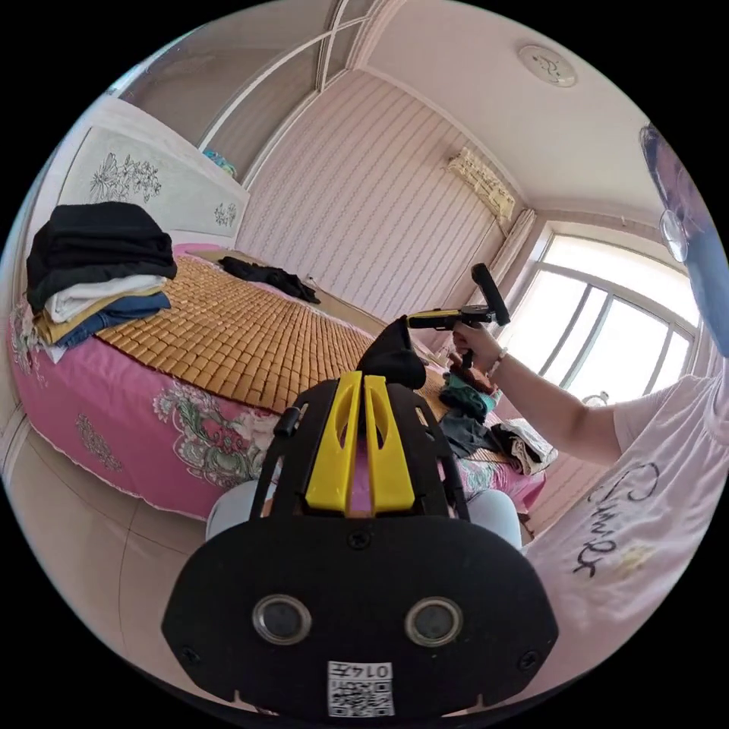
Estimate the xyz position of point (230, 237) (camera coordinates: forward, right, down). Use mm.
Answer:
(1876, -1571, -1549)

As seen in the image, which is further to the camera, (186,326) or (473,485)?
(473,485)

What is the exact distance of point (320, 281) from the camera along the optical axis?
264.8 centimetres

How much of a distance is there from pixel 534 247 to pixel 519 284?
70.0cm

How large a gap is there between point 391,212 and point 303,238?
1193 millimetres

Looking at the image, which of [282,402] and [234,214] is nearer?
[282,402]

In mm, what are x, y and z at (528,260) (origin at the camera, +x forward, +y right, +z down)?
(2507, 2536, -1737)

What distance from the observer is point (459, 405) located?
46.52 inches

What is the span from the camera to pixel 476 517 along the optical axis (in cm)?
55.8

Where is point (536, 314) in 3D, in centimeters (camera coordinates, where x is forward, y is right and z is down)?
(247.6, 249.1, -84.4)

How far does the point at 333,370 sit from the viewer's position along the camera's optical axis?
819 millimetres

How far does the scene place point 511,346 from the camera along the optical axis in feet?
8.755

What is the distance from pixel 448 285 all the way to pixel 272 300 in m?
2.726

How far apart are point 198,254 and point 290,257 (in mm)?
1386

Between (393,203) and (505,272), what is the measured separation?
1.997 m

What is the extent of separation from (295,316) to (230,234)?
6.090 feet

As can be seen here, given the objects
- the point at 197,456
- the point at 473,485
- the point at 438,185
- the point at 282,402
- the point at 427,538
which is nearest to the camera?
the point at 427,538

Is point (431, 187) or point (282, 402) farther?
point (431, 187)

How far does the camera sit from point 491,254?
2.833 metres

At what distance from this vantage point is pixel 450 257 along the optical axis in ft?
9.100

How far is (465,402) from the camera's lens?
1.141 m

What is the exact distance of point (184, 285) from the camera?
0.705m

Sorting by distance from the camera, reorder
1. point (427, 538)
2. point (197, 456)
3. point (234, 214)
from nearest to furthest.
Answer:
point (427, 538), point (197, 456), point (234, 214)
